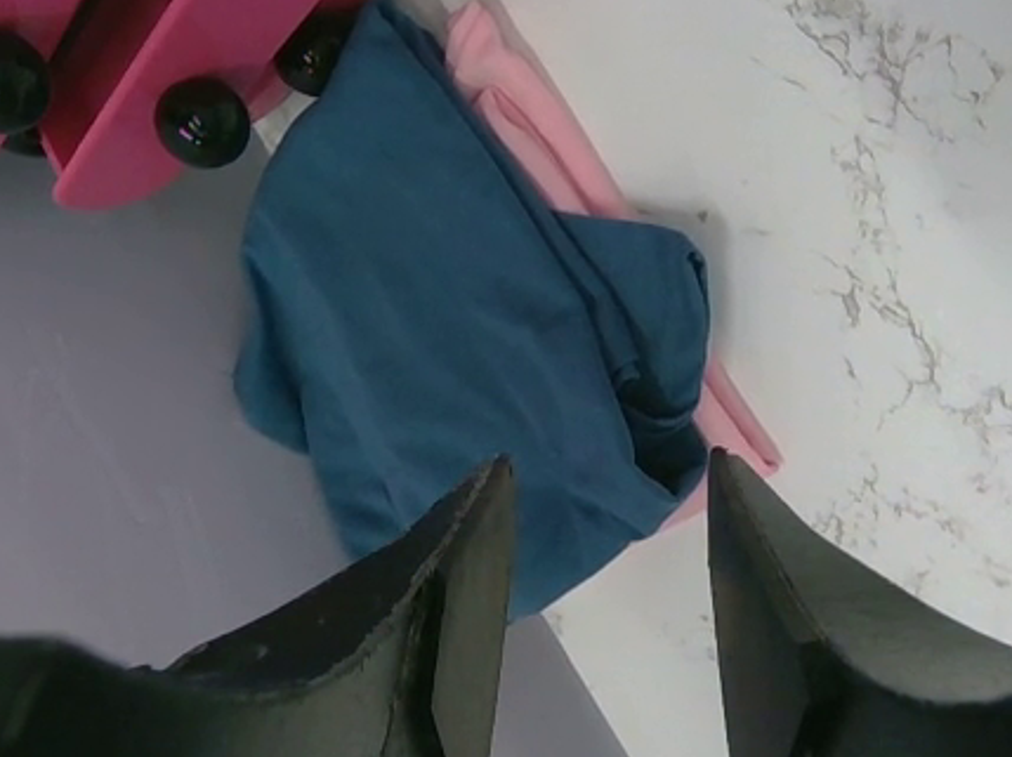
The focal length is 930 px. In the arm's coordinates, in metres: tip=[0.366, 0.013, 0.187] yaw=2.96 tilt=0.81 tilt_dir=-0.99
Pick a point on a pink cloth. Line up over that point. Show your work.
Pink cloth: pixel (496, 79)
Going straight down, the gripper lands at: (946, 268)
Gap right in the picture ≈ -0.164 m
Gap up in the picture ≈ 0.053 m
Picture right, in the arm's axes = (cos(yaw), sin(yaw)) = (cos(2.96), sin(2.96)) = (-0.984, 0.181)
Picture up, in the arm's axes = (-sin(yaw), cos(yaw)) = (-0.181, -0.984)
Move = gap right × picture right + gap up × picture up = -0.164 × (-0.984, 0.181) + 0.053 × (-0.181, -0.984) = (0.152, -0.082) m
Target = tip + move = (0.366, 0.013) + (0.152, -0.082) = (0.518, -0.069) m
Length of the move = √(0.152² + (-0.082)²) = 0.173 m
Lined up to begin with (within 0.02 m)? 0.173 ≥ 0.02, so no
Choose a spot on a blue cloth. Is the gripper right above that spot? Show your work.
Blue cloth: pixel (449, 326)
Going straight down, the gripper lands at: (946, 268)
Gap right in the picture ≈ -0.181 m
Gap up in the picture ≈ -0.041 m
Picture right, in the arm's axes = (cos(yaw), sin(yaw)) = (cos(2.96), sin(2.96)) = (-0.984, 0.181)
Picture up, in the arm's axes = (-sin(yaw), cos(yaw)) = (-0.181, -0.984)
Move = gap right × picture right + gap up × picture up = -0.181 × (-0.984, 0.181) + (-0.041) × (-0.181, -0.984) = (0.186, 0.008) m
Target = tip + move = (0.366, 0.013) + (0.186, 0.008) = (0.552, 0.021) m
Length of the move = √(0.186² + 0.008²) = 0.186 m
Lined up (within 0.02 m)? 0.186 ≥ 0.02, so no
